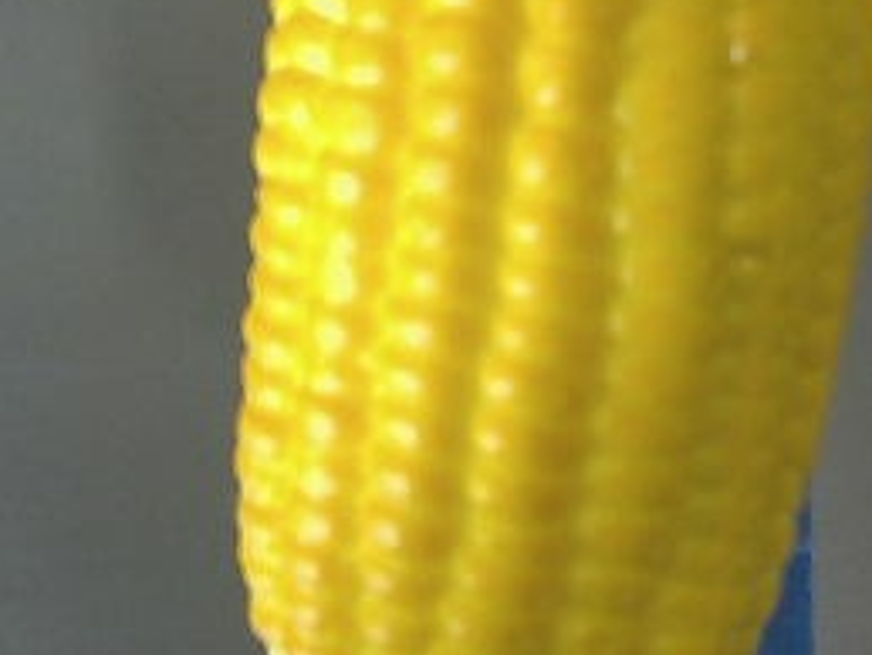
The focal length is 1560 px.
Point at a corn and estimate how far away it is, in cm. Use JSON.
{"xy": [572, 65], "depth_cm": 11.5}
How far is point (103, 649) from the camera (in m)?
0.240
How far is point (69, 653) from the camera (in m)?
0.240
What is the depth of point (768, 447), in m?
0.125
